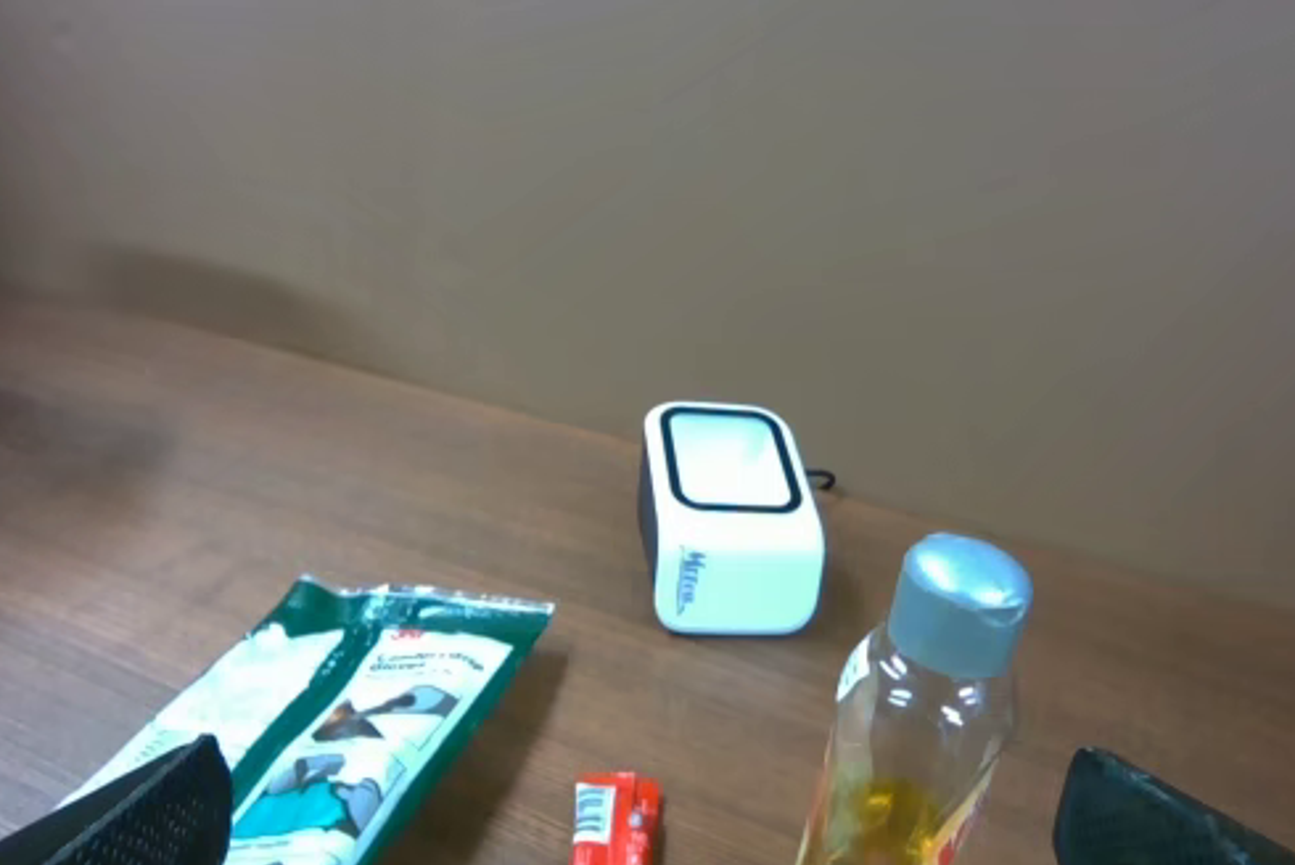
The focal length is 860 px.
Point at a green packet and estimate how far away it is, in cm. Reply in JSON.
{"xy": [344, 702], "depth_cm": 34.1}
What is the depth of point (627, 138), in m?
0.60
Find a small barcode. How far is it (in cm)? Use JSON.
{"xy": [595, 797], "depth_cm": 32.8}
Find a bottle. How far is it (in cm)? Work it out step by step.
Location: (926, 712)
Endpoints: (834, 734), (990, 774)
Size in pixels = √((990 − 834)² + (774 − 734)²) = 161 px
Physical size ≈ 3.9 cm
Distance from the camera = focal length × physical size / size in pixels = 860 × 3.9 / 161 = 20.8 cm
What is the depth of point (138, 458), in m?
0.57
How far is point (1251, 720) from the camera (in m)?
0.44
